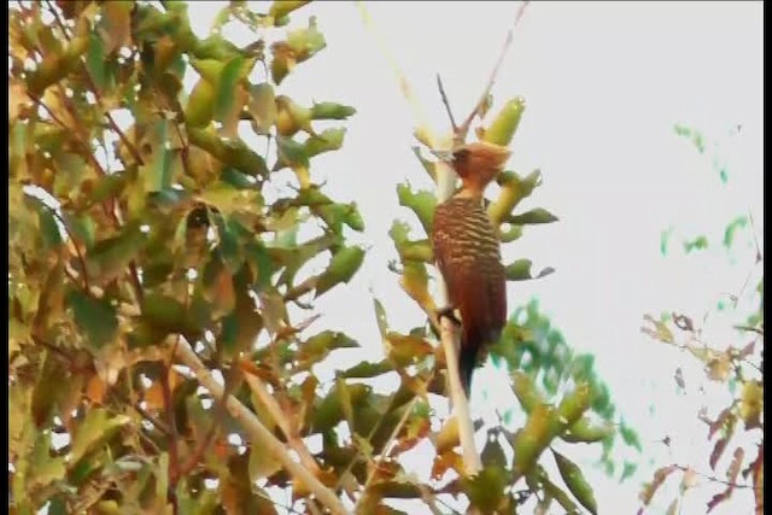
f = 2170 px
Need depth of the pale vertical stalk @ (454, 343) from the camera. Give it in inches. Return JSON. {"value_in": 81.6}
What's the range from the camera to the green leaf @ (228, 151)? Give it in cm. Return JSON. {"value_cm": 203.3}
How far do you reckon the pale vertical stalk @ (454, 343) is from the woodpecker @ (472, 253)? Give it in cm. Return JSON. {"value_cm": 9.5}
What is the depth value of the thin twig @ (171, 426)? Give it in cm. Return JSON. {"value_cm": 208.4}
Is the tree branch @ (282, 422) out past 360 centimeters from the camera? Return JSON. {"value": false}
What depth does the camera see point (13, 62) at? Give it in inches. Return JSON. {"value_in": 79.6}
